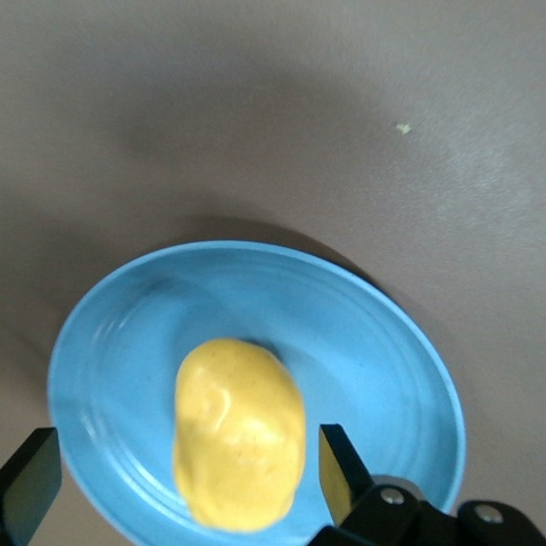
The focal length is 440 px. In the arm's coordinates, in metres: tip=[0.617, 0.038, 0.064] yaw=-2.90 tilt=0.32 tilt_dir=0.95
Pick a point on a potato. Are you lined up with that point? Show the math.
Potato: at (238, 433)
Spot straight below the gripper: (200, 412)
Gap right in the image ~ 0.017 m
Gap up in the image ~ -0.006 m
Image right, in the arm's axes = (cos(yaw), sin(yaw)) = (cos(-2.90), sin(-2.90)) = (-0.971, -0.239)
Image up, in the arm's axes = (-sin(yaw), cos(yaw)) = (0.239, -0.971)
Move = gap right * image right + gap up * image up = 0.017 * (-0.971, -0.239) + (-0.006) * (0.239, -0.971) = (-0.018, 0.002) m
Goal = tip + move = (0.617, 0.038) + (-0.018, 0.002) = (0.599, 0.040) m
Length of the move = sqrt((-0.018)**2 + 0.002**2) = 0.018 m
Lined up (within 0.02 m)? 0.018 < 0.02, so yes
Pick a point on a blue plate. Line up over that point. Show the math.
Blue plate: at (387, 341)
Spot straight below the gripper: (200, 412)
Gap right in the image ~ 0.075 m
Gap up in the image ~ 0.019 m
Image right, in the arm's axes = (cos(yaw), sin(yaw)) = (cos(-2.90), sin(-2.90)) = (-0.971, -0.239)
Image up, in the arm's axes = (-sin(yaw), cos(yaw)) = (0.239, -0.971)
Move = gap right * image right + gap up * image up = 0.075 * (-0.971, -0.239) + 0.019 * (0.239, -0.971) = (-0.068, -0.036) m
Goal = tip + move = (0.617, 0.038) + (-0.068, -0.036) = (0.549, 0.002) m
Length of the move = sqrt((-0.068)**2 + (-0.036)**2) = 0.077 m
Lined up already (within 0.02 m)? 0.077 >= 0.02, so no
